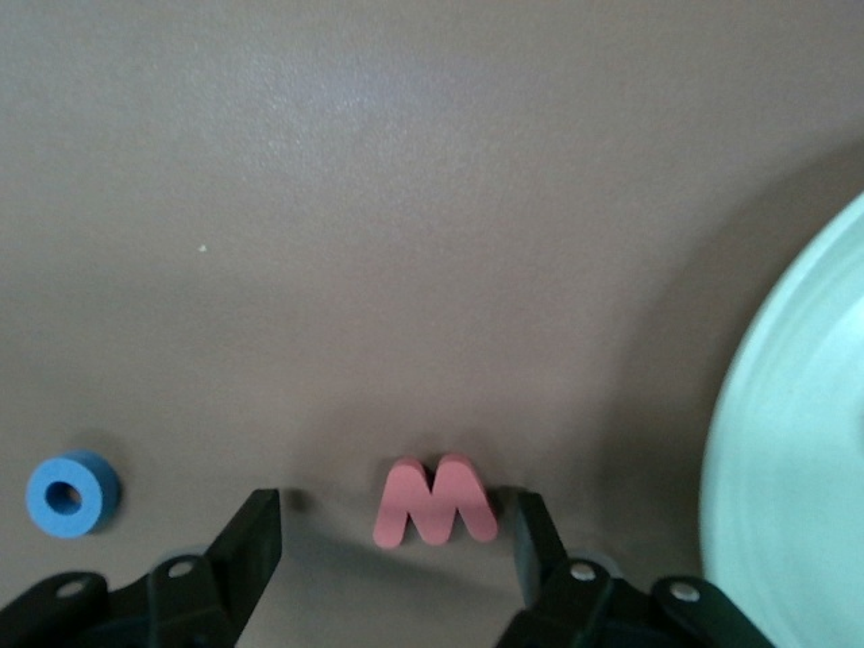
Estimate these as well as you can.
> If the end effector should aim straight at the pale mint plate @ (x=785, y=455), what in-plane move is needed? Reply in plain English.
10.4 centimeters right and 2.8 centimeters up in the gripper's own frame.
